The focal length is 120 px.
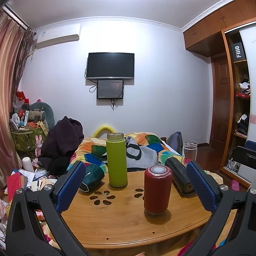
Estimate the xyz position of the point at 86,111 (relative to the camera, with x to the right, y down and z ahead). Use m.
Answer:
(-0.654, -0.253, 1.819)

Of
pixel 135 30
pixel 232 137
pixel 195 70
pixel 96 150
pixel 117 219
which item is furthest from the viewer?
pixel 195 70

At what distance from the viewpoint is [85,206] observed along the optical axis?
0.899 feet

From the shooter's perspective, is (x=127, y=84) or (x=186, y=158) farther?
(x=127, y=84)

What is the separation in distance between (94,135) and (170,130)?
132.7cm

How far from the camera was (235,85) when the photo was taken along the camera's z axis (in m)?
1.024

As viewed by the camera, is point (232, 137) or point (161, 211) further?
point (232, 137)

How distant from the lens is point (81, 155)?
0.802 meters

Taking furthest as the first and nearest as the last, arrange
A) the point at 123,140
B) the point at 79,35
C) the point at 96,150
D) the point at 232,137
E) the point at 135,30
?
the point at 135,30 > the point at 79,35 > the point at 232,137 > the point at 96,150 > the point at 123,140

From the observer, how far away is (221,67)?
5.492 ft

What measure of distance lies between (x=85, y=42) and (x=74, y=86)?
2.589 ft

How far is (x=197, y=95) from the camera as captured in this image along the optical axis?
82.17 inches

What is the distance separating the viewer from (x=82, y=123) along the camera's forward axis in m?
1.846

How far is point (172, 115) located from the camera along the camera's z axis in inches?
81.59

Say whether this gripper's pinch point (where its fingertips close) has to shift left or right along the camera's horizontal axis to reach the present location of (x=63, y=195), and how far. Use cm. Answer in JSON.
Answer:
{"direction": "left", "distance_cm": 5.7}

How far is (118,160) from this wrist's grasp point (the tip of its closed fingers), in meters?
0.248

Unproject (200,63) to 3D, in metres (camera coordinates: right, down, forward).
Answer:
(1.516, -1.377, 1.966)

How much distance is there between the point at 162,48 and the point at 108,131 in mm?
1746

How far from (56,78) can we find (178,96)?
84.28 inches

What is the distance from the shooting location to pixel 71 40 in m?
1.514

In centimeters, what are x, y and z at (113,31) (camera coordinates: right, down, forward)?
(-29.0, -167.3, 159.1)

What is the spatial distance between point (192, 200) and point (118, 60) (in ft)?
6.293

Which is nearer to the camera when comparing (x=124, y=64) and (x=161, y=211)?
(x=161, y=211)

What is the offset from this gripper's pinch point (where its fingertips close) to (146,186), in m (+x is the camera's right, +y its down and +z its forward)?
(0.029, 0.090, 0.101)

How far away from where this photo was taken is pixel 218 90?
1.890 metres

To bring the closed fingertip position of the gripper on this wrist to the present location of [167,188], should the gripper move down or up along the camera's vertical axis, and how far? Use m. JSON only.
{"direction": "down", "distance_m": 0.094}

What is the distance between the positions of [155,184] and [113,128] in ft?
5.755
